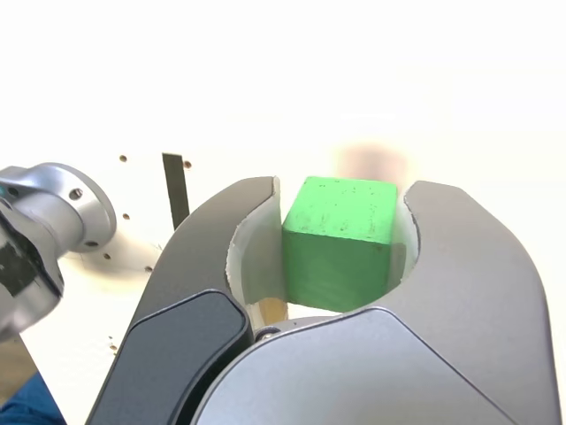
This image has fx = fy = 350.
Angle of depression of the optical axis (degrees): 58
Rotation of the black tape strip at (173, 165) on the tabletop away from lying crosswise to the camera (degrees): 88
